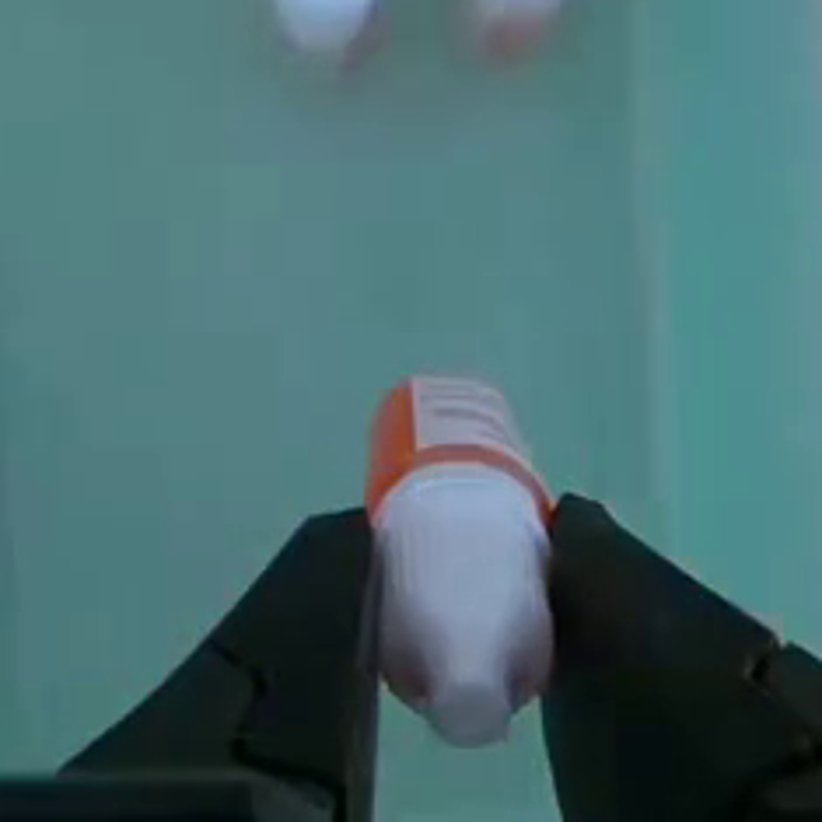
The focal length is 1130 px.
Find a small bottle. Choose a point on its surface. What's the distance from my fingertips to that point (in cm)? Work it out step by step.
Where the fingertips would meet: at (451, 544), depth ~ 10.9 cm
Small bottle: at (456, 491), depth ~ 9.7 cm
Forward = object depth - fingertip depth = 9.7 - 10.9 = -1.2 cm
Right of the fingertips ~ -0.1 cm
Down from the fingertips ~ -0.7 cm
Straight-line distance = sqrt(forward**2 + right**2 + down**2) = sqrt((-1.2)**2 + (-0.1)**2 + (-0.7)**2) = 1.4 cm
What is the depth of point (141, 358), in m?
0.221
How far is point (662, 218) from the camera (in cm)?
22.6
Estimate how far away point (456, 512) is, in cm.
9.5
